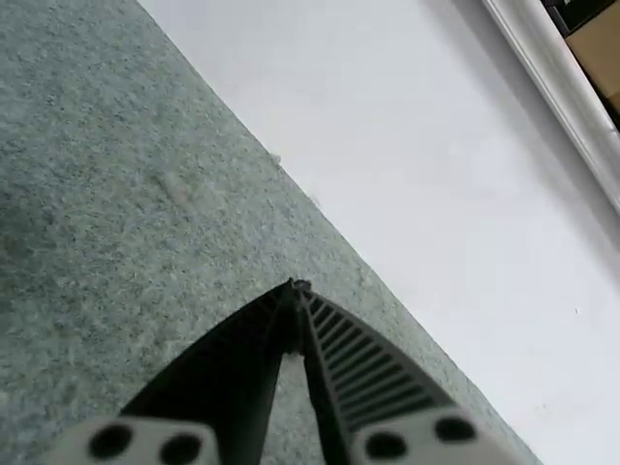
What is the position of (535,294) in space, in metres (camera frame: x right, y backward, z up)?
(0.250, -0.490, -0.070)

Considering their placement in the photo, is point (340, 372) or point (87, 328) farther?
point (87, 328)

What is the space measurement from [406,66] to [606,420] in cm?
50.9

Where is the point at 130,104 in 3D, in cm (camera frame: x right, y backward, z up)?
(-13.5, -32.7, 9.5)

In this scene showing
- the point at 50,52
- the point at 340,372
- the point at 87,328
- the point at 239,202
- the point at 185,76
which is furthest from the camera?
the point at 185,76

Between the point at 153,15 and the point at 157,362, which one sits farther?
the point at 153,15

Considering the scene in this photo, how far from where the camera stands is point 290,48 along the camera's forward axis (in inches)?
16.39

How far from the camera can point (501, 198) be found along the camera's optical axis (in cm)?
44.8

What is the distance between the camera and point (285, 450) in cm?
25.4

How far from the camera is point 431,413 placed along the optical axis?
7.9 centimetres

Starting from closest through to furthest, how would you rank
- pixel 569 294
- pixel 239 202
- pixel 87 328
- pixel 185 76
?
1. pixel 87 328
2. pixel 239 202
3. pixel 185 76
4. pixel 569 294

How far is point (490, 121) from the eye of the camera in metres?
0.417

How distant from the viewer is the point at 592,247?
1.495 feet

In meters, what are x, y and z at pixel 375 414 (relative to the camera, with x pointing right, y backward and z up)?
(0.012, -0.082, -0.034)

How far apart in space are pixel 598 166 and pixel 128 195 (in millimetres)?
390

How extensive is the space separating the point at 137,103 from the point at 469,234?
1.139 ft

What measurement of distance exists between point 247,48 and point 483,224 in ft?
0.981

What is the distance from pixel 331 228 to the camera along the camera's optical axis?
0.487 meters

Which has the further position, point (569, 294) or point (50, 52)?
point (569, 294)

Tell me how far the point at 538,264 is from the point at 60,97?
0.465 m

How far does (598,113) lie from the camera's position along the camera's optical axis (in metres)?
0.368

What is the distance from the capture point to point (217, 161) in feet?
1.240

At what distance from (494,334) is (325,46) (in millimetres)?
377
